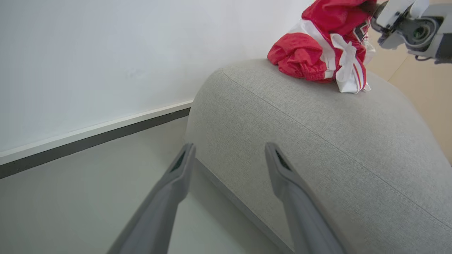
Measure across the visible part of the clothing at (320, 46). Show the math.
Real size ~ 21.7 cm
Edge pixels: (272, 46), (371, 46)
Apparent size = 371 - 272 = 99 px
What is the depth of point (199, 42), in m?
0.573
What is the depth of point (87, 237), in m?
0.347
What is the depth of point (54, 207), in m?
0.366
